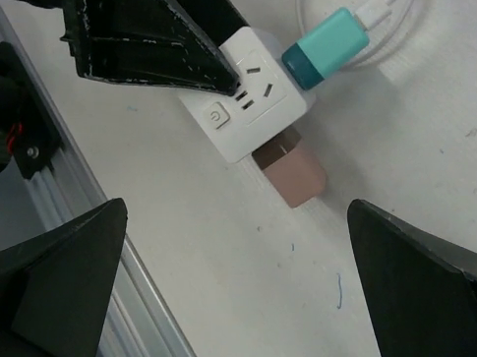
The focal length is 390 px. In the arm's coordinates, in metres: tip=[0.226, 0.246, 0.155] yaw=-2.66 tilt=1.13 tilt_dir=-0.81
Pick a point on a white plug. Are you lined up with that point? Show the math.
White plug: pixel (239, 122)
Where the gripper would land if lowered straight down: (343, 219)
Error right in the image: about -0.032 m
Error up in the image: about 0.054 m
Image right, in the arm's axes = (cos(yaw), sin(yaw)) = (cos(-2.66), sin(-2.66)) = (-0.886, -0.463)
Image up, in the arm's axes = (-sin(yaw), cos(yaw)) = (0.463, -0.886)
Move = error right * image right + error up * image up = -0.032 * (-0.886, -0.463) + 0.054 * (0.463, -0.886) = (0.053, -0.033) m
Goal = tip + move = (0.226, 0.246) + (0.053, -0.033) = (0.279, 0.213) m
Distance to move = sqrt(0.053^2 + (-0.033)^2) = 0.062 m
Lined up (within 0.02 m)? 0.062 >= 0.02, so no
